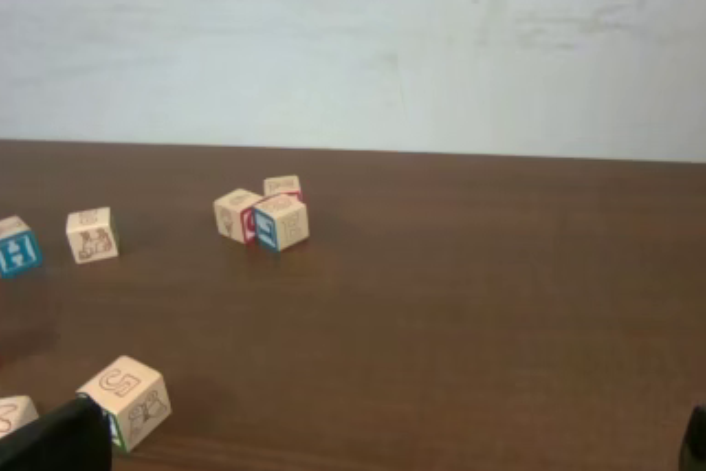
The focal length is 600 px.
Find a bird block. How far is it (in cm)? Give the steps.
Position in the image: (127, 389)
Opposite edges: (107, 369), (153, 428)
Size in pixels = √((153 - 107)² + (428 - 369)²) = 75 px
Physical size ≈ 3.9 cm
Depth = focal length × physical size / size in pixels = 600 × 3.9 / 75 = 31.2 cm
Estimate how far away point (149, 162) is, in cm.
61.6
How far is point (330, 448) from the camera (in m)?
0.298
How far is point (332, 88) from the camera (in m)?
0.609
